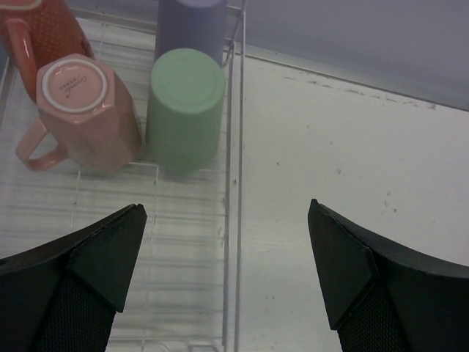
Horizontally in the image, which side of the gripper is the green tumbler on?
Answer: left
left or right: which way must the pink handled mug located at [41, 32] be moved to line up with the gripper?
Answer: right
Given that the pink handled mug won't move, must the dish rack located at [183, 302] go left or right to reach it?
Answer: left
So to get the green tumbler to the dish rack located at [183, 302], are we moving it closer to the camera or farther from the camera?
Answer: farther
When the green tumbler is moved to the dish rack located at [183, 302], is the motion up or down in the image?
Answer: down
